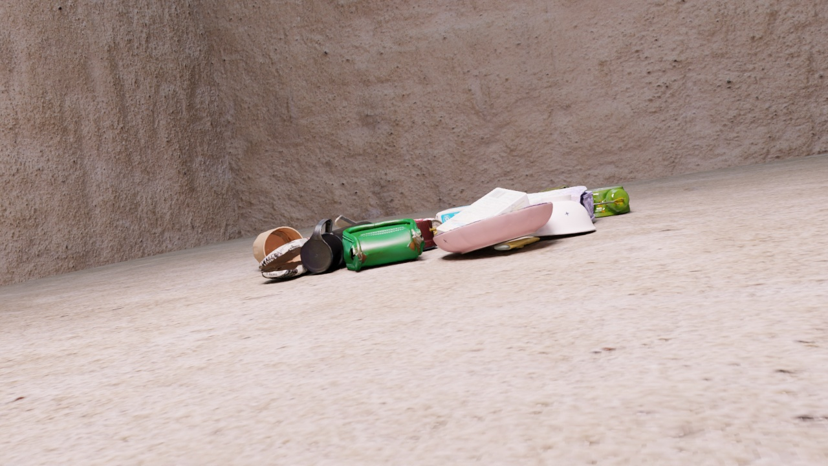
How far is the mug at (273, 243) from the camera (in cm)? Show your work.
Opposite edges: (253, 257), (297, 230)
Real size across the line of sight ≈ 10.4 cm
Size in pixels = √((297 - 253)² + (257 - 230)²) = 52 px
Focal length ≈ 590 px
Depth = focal length · real size / size in pixels = 590 · 10.4 / 52 = 118.0 cm
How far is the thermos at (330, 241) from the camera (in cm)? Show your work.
Opposite edges: (348, 218), (309, 272)
Real size across the line of sight ≈ 12.2 cm
Size in pixels = √((348 - 309)² + (272 - 218)²) = 67 px
Depth = focal length · real size / size in pixels = 590 · 12.2 / 67 = 107.4 cm
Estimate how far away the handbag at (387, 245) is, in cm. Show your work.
Opposite edges: (343, 252), (422, 236)
Real size across the line of sight ≈ 13.4 cm
Size in pixels = √((422 - 343)² + (252 - 236)²) = 81 px
Depth = focal length · real size / size in pixels = 590 · 13.4 / 81 = 97.6 cm
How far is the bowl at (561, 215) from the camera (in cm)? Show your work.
Opposite edges: (533, 233), (596, 228)
Real size across the line of sight ≈ 10.7 cm
Size in pixels = √((596 - 533)² + (233 - 228)²) = 63 px
Depth = focal length · real size / size in pixels = 590 · 10.7 / 63 = 100.2 cm
